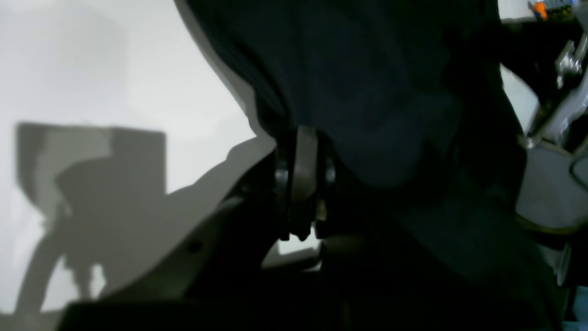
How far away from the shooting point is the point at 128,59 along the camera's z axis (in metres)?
0.098

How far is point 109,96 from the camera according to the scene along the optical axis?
0.095 meters

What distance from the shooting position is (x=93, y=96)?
93 mm

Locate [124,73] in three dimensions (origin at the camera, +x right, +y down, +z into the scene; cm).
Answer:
(-6.9, -3.7, 9.8)

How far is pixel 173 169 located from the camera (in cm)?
10.9

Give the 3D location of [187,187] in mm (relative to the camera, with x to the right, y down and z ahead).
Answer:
(-50, 9, 112)

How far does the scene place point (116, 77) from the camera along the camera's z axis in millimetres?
96

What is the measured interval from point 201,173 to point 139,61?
5.2 cm

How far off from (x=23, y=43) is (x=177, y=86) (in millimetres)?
48

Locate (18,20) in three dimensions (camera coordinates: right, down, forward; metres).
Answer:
(-0.093, -0.049, 0.080)

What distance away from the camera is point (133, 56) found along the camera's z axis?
99mm

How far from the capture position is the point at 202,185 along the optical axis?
0.378 feet

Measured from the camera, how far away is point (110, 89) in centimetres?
9.5

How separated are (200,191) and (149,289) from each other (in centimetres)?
6.7

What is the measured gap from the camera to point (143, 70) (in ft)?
0.331
